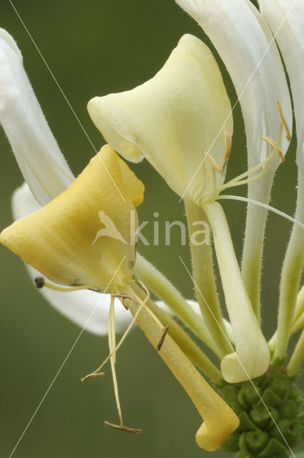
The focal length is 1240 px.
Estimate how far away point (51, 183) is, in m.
0.12
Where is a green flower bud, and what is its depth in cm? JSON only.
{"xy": [287, 431], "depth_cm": 12.0}
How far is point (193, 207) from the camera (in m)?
0.12
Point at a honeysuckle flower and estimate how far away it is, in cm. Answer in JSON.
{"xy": [168, 147], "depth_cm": 11.1}
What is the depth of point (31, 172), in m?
0.12
